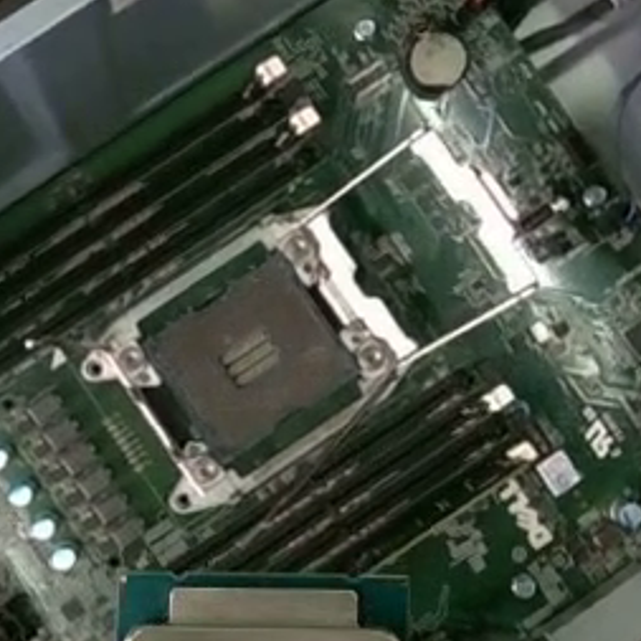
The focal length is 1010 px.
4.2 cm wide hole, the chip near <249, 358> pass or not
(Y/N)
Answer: N.
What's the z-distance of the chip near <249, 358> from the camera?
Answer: The depth is 35.1 cm.
